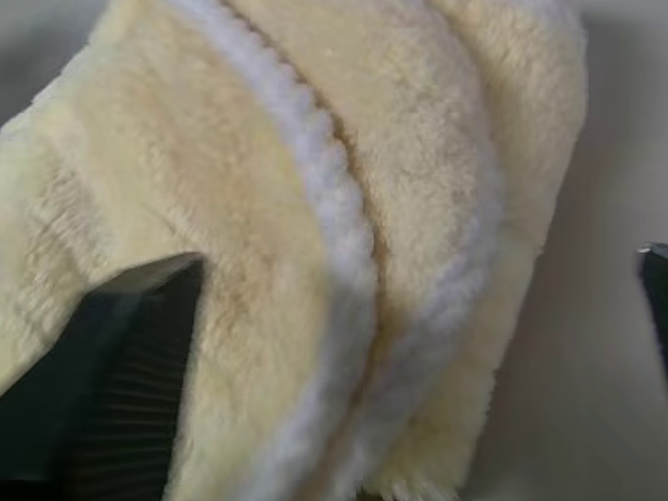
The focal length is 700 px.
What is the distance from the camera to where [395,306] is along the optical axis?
11.3cm

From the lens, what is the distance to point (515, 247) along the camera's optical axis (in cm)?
12.3

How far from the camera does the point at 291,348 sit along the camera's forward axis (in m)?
0.115

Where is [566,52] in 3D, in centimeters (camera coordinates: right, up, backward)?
(4.4, 3.7, -12.9)

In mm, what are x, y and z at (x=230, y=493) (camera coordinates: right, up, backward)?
(-16, -38, -111)

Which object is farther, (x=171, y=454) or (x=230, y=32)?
(x=230, y=32)

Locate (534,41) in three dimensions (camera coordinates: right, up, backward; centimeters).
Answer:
(3.8, 3.9, -12.8)

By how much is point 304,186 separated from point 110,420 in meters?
0.063

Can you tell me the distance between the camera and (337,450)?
0.112 m

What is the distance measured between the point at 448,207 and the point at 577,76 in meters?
0.041

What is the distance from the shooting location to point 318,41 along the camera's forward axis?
0.135 meters

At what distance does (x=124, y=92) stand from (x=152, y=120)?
0.044ft

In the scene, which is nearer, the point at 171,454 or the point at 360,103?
the point at 171,454

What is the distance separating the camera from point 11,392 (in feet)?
0.218

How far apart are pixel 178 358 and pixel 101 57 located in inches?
4.08

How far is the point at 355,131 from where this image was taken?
124 millimetres

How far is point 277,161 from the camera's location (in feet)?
0.418

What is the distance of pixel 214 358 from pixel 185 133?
0.158 feet

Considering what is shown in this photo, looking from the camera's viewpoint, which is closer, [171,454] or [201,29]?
[171,454]

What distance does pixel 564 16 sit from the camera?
5.15 inches

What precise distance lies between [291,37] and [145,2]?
0.047 m
